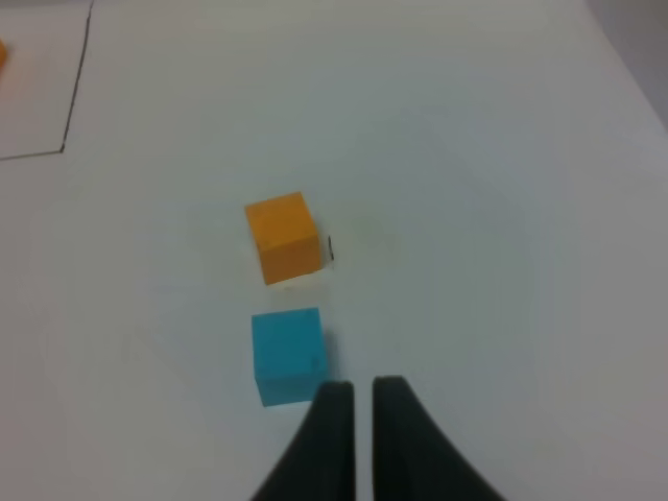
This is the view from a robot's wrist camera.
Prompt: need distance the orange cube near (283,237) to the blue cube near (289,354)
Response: 8.1 centimetres.

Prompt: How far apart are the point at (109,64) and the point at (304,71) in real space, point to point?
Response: 17.6 centimetres.

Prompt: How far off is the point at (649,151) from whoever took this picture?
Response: 49.5 centimetres.

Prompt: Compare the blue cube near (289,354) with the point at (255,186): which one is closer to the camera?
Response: The blue cube near (289,354).

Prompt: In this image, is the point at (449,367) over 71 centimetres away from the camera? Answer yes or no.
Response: No.

